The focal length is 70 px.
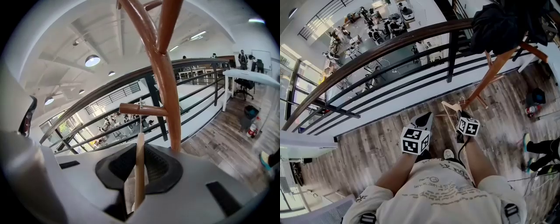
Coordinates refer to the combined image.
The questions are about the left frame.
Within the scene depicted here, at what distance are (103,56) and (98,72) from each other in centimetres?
152.4

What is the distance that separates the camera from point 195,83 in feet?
7.595

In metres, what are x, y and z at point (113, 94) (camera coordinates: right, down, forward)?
(-2.499, -1.498, 5.717)

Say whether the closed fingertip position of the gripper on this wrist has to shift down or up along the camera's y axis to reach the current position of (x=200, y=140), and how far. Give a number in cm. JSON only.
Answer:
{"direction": "down", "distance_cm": 36.3}

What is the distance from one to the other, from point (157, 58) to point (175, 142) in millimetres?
198

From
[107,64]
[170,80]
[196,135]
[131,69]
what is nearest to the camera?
[170,80]

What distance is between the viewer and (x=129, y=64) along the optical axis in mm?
4919

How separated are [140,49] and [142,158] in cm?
680.2

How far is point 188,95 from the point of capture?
67.6 centimetres

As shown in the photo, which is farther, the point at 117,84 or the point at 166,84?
the point at 117,84

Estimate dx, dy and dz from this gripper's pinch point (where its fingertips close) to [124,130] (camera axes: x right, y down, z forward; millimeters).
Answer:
(-1366, 1554, 5249)

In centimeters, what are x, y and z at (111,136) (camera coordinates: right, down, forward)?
(-266.9, 220.8, 550.9)

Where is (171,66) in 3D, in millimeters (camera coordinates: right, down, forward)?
(46, -69, 85)

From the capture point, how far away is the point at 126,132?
17.096 feet

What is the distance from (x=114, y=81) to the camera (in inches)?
18.63

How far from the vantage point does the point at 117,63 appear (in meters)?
4.528

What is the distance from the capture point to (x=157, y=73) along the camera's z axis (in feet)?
0.311

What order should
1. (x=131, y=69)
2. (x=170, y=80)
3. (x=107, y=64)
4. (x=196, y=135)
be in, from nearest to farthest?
(x=170, y=80), (x=196, y=135), (x=107, y=64), (x=131, y=69)

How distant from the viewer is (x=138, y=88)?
5.940 m

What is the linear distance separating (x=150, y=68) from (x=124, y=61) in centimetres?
576.2

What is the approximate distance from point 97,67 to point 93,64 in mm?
3487

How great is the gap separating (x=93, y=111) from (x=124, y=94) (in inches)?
138.50

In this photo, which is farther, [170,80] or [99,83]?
[99,83]

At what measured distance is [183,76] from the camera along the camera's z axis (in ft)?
10.010

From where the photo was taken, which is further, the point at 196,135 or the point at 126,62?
the point at 126,62

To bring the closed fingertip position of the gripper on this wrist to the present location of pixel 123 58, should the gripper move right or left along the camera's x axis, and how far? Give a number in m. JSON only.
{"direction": "left", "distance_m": 1.422}

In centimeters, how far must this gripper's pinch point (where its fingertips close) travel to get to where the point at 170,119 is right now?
7.9
